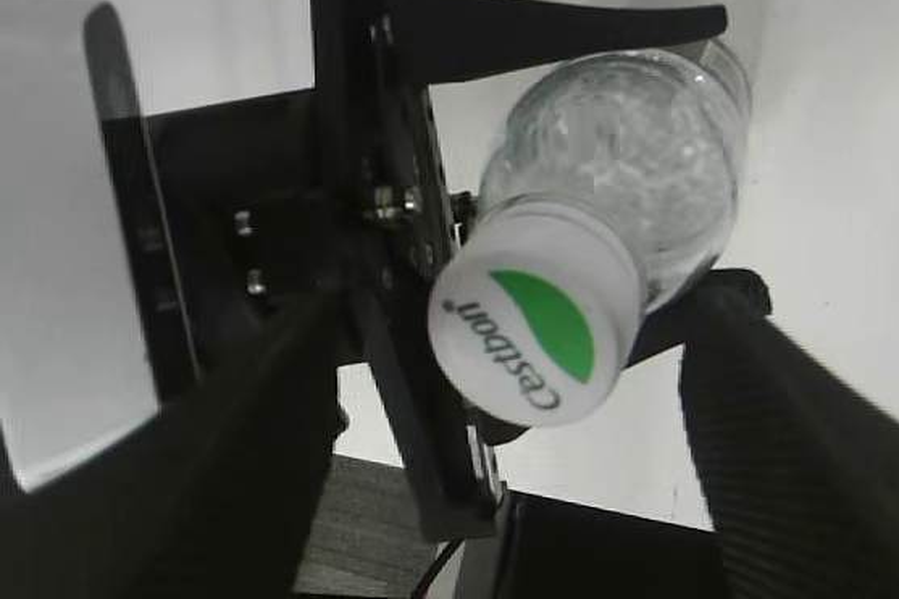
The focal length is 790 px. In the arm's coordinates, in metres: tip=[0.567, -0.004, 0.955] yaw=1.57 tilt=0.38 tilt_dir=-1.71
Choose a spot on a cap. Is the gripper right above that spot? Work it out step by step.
Cap: at (533, 330)
Spot straight below the gripper: (513, 348)
Gap right in the picture ≈ 0.004 m
Gap up in the picture ≈ 0.005 m
Picture right, in the arm's axes = (cos(yaw), sin(yaw)) = (cos(1.57), sin(1.57)) = (0.001, 1.000)
Picture up, in the arm's axes = (-sin(yaw), cos(yaw)) = (-1.000, 0.001)
Move = gap right * picture right + gap up * picture up = 0.004 * (0.001, 1.000) + 0.005 * (-1.000, 0.001) = (-0.005, 0.004) m
Goal = tip + move = (0.567, -0.004) + (-0.005, 0.004) = (0.562, 0.000) m
Distance to move = sqrt((-0.005)^2 + 0.004^2) = 0.006 m
Lined up (within 0.02 m)? 0.006 < 0.02, so yes
